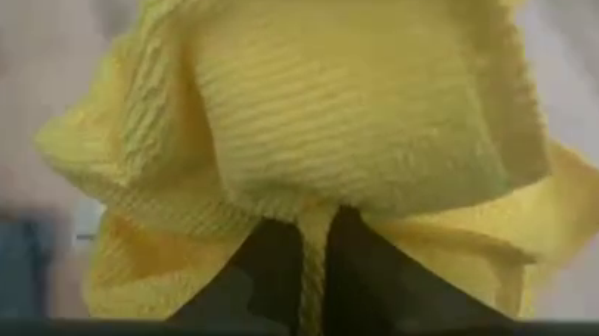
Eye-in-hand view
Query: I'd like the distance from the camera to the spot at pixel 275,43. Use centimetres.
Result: 8.3 cm
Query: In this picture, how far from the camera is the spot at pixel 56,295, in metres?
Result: 0.173 m
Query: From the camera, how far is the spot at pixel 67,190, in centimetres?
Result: 18.8 cm
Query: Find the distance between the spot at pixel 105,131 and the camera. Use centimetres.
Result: 9.5 cm
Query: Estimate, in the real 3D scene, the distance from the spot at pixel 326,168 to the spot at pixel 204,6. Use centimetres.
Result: 3.6 cm
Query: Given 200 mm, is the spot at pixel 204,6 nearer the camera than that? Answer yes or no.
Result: Yes
